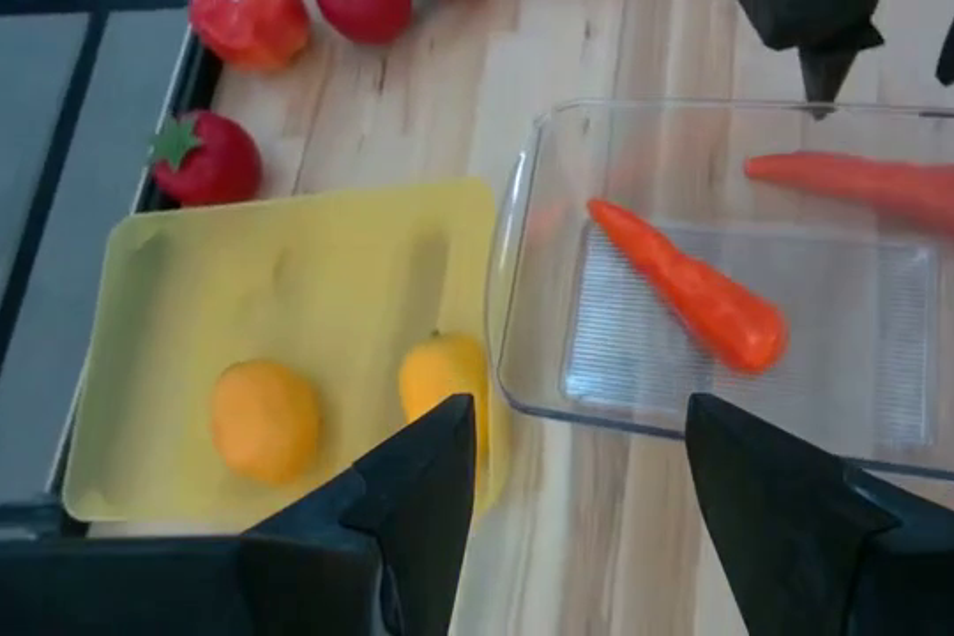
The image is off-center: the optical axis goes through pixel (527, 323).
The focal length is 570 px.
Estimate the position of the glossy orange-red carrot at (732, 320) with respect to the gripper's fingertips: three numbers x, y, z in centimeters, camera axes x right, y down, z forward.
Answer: (10.1, -2.1, 20.4)
